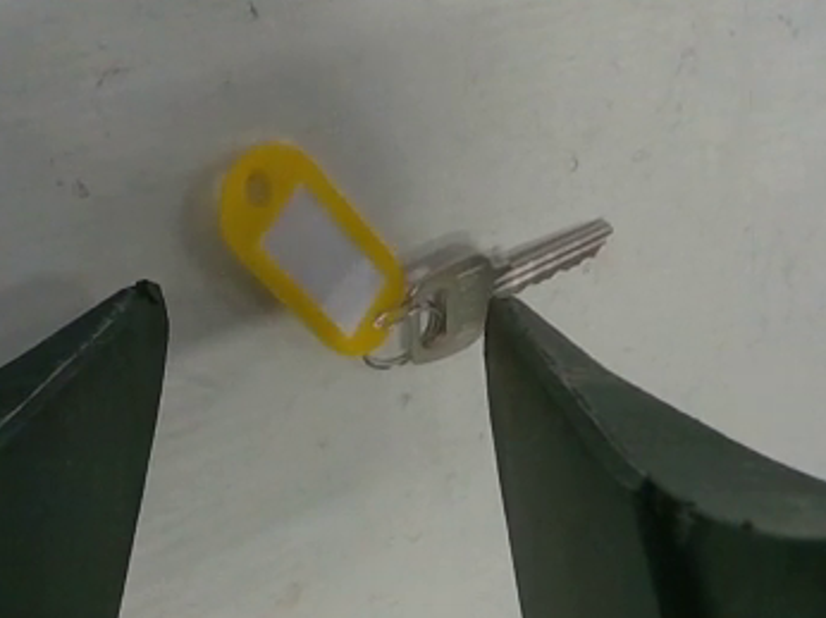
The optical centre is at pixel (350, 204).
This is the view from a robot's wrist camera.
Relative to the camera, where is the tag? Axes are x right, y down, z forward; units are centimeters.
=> (-1.0, 0.5, 16.8)
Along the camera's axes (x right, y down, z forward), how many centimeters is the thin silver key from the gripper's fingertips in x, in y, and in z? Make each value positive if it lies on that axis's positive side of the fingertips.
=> (2.6, 0.1, 4.3)
